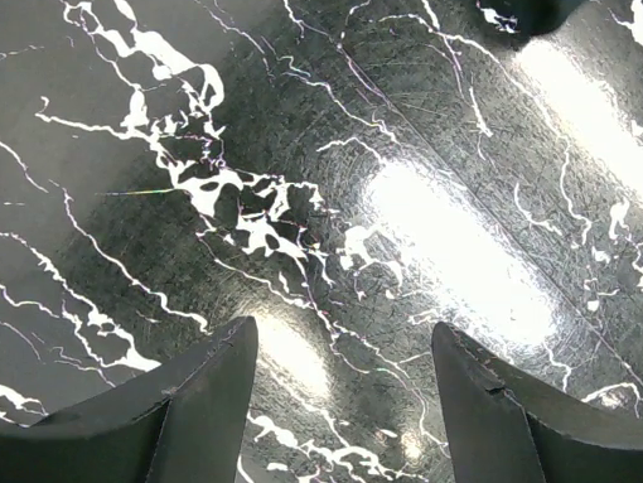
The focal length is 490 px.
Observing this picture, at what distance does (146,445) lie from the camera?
7.2cm

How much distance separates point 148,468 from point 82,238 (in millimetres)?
215

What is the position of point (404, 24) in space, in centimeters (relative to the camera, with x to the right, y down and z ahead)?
(4.2, -11.0, 25.3)

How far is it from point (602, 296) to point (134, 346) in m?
0.270

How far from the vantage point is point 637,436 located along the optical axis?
63 mm

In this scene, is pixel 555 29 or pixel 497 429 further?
pixel 555 29

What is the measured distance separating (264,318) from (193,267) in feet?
0.153

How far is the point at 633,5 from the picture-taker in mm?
256

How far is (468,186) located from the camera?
0.267 metres

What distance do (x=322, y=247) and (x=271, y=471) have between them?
13.8cm

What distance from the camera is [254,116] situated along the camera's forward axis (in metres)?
0.256

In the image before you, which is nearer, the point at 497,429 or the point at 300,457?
the point at 497,429

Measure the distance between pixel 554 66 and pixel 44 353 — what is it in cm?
31.4

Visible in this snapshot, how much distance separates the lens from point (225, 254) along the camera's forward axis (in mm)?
266

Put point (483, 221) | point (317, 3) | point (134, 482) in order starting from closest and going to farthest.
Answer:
1. point (134, 482)
2. point (317, 3)
3. point (483, 221)

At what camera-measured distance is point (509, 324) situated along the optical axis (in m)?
0.280

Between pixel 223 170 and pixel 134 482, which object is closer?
pixel 134 482

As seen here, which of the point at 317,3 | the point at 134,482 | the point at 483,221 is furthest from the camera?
the point at 483,221

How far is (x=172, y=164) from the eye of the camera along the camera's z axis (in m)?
0.258

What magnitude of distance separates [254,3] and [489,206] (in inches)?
6.32

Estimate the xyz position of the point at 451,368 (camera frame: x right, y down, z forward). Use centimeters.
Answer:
(3.4, 3.3, 12.5)

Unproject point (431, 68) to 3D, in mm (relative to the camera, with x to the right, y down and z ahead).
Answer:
(58, -90, 257)

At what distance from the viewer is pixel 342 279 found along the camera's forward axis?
271 millimetres
